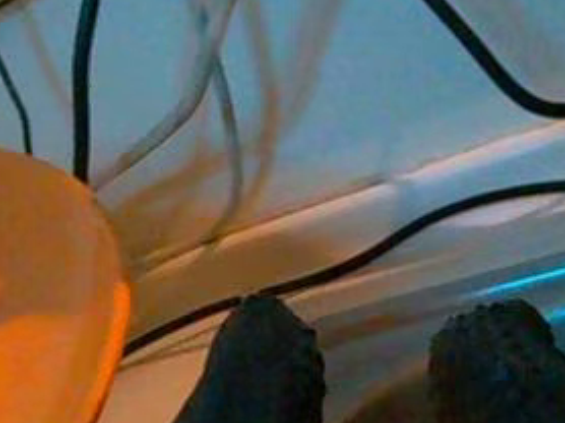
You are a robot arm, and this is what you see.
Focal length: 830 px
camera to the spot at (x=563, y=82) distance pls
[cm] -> About 35.7 centimeters.
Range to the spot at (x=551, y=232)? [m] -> About 0.343 meters.
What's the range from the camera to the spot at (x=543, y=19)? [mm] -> About 350 millimeters.
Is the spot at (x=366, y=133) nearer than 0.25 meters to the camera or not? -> No.
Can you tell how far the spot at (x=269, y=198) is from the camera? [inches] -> About 16.8 inches.
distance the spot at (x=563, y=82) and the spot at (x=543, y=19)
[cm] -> About 2.9 centimeters.
